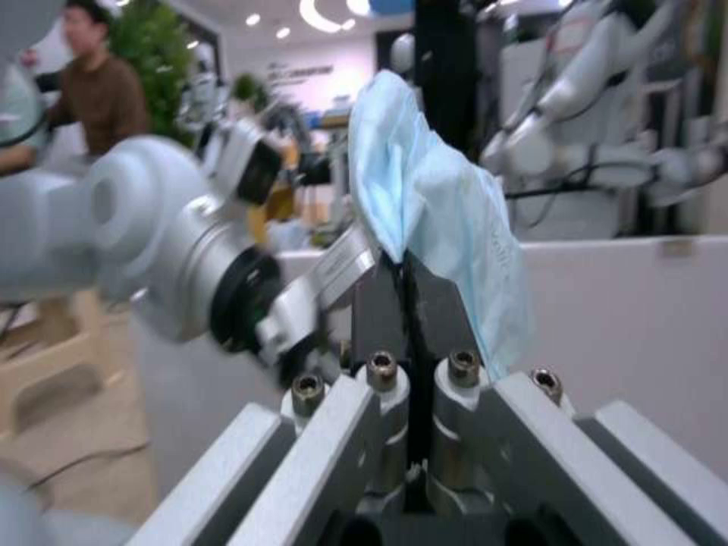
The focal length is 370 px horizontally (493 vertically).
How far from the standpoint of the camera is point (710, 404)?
56.6 cm

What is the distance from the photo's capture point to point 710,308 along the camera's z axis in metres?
0.541

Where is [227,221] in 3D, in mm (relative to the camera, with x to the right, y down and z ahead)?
(-119, -35, 320)

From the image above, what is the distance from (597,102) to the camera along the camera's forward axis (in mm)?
917

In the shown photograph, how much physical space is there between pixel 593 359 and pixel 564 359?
0.043 m

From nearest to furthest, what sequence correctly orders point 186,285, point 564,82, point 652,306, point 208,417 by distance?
point 186,285 → point 652,306 → point 208,417 → point 564,82

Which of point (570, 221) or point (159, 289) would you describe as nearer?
point (159, 289)

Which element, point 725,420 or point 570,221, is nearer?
point 725,420

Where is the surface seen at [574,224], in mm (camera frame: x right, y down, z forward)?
(577, -102, 1011)

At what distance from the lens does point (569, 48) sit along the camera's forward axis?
2.942 ft

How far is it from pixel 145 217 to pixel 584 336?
0.599 m

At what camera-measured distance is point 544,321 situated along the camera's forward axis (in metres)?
0.575

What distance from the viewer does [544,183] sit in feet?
3.203

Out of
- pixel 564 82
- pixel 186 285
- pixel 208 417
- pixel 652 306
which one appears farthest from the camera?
pixel 564 82

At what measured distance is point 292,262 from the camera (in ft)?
1.995

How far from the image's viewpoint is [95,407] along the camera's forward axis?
1229mm

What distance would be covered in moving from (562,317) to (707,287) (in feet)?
0.659

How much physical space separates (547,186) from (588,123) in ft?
0.482

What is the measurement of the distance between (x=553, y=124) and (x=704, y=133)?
35.1 centimetres

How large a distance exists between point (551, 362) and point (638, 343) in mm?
128

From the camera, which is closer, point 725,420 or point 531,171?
point 725,420

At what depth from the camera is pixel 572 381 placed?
58.6 centimetres

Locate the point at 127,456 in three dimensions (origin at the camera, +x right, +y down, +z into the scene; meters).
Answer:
(-0.626, 0.361, 0.963)
